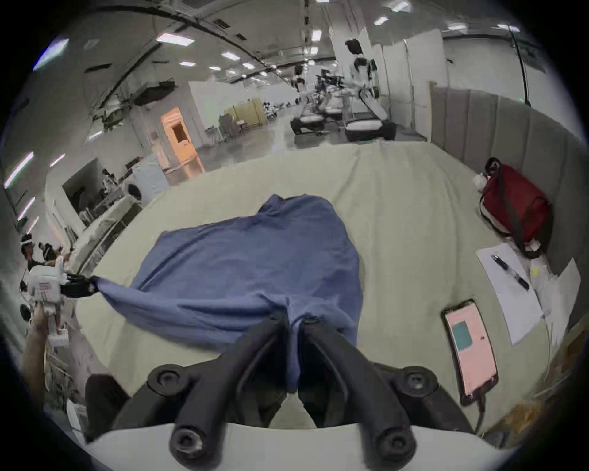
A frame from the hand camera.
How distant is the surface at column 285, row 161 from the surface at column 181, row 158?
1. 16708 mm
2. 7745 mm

2

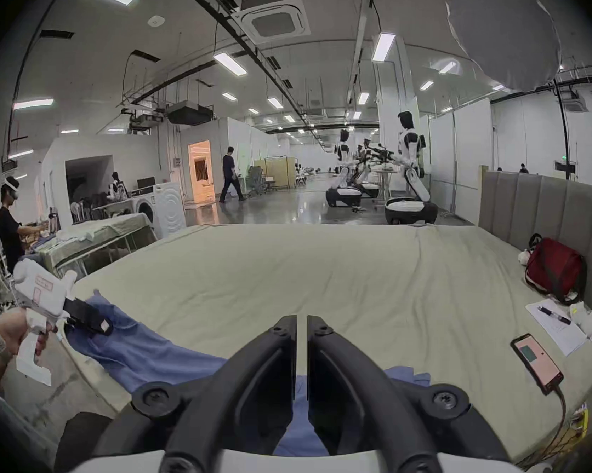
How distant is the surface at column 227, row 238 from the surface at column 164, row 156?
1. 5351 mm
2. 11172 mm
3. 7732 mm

3

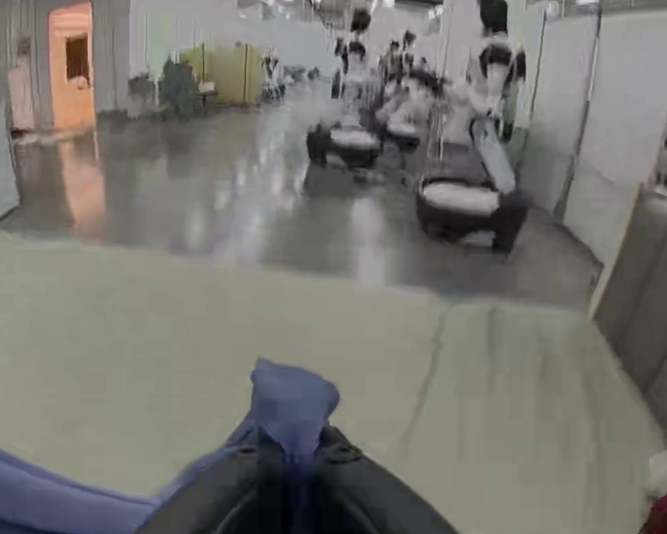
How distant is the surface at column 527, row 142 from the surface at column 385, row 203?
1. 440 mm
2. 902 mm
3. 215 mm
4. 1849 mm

4

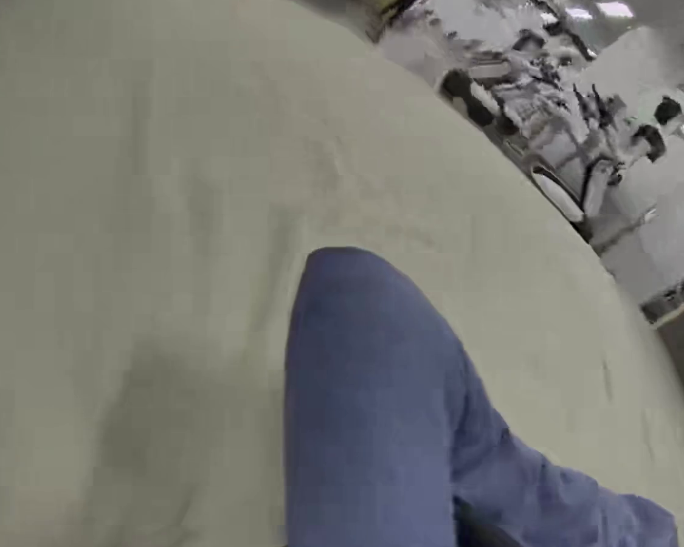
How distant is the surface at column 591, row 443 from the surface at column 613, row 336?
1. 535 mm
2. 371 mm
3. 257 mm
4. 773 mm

2

